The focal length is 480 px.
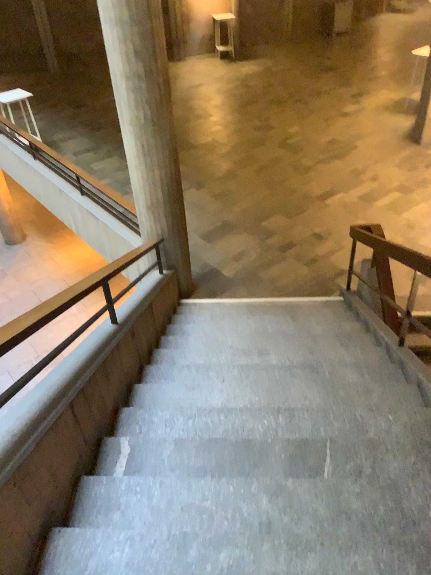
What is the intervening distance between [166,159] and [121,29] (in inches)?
47.9

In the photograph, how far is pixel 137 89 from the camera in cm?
436

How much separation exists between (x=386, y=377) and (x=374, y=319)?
1.26m

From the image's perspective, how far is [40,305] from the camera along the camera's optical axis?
220cm

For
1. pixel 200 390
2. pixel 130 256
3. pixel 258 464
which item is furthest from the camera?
pixel 130 256

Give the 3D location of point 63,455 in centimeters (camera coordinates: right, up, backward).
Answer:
(-67, -77, -210)

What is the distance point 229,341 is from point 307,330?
762mm

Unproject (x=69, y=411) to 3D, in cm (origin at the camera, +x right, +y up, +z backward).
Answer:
(-67, -60, -222)

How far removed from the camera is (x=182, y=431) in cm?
268

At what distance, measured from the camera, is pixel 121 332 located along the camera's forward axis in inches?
124

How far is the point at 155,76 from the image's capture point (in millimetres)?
4332

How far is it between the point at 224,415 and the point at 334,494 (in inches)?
34.6

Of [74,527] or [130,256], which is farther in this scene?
[130,256]

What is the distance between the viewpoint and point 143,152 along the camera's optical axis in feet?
15.6

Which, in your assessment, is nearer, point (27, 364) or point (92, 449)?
point (27, 364)

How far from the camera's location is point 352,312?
16.0ft

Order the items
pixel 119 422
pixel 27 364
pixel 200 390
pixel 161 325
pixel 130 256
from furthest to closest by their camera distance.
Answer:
pixel 161 325 → pixel 130 256 → pixel 200 390 → pixel 119 422 → pixel 27 364

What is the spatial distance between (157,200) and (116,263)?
1.76 metres

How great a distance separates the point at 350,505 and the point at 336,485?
0.13 metres

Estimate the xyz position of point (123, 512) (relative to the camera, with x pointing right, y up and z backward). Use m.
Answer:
(-0.39, -0.98, -2.03)

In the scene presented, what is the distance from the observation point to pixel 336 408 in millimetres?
2885

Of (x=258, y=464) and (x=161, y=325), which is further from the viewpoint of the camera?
(x=161, y=325)

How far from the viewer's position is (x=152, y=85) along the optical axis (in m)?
4.36
